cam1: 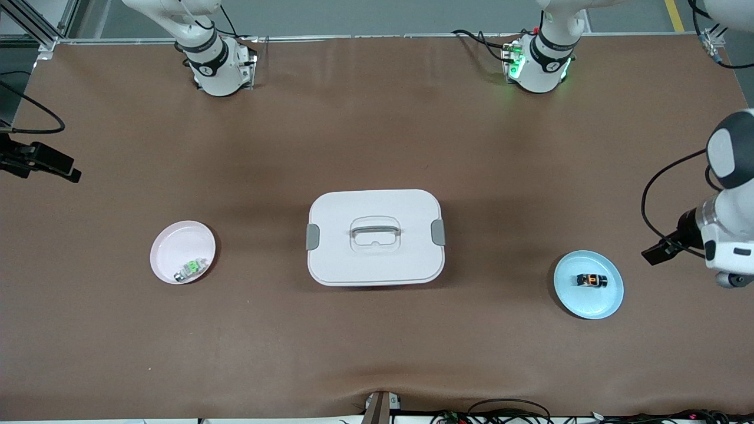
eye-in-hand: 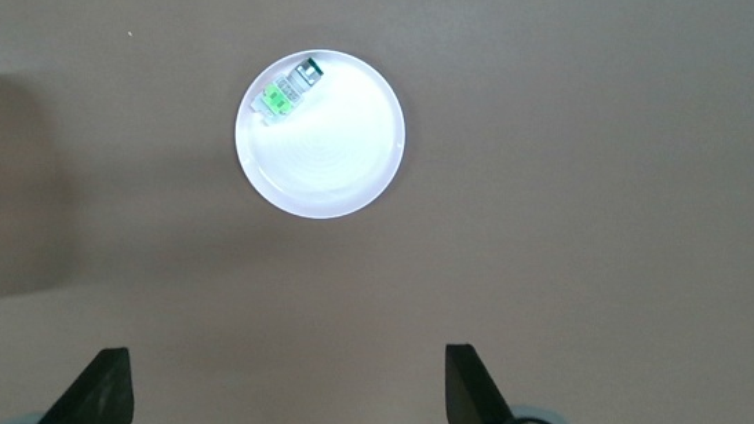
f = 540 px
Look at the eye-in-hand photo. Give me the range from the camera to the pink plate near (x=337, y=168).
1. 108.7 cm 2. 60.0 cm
2
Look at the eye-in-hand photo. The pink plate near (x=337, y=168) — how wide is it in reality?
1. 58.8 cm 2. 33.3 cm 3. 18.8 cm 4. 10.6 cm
3
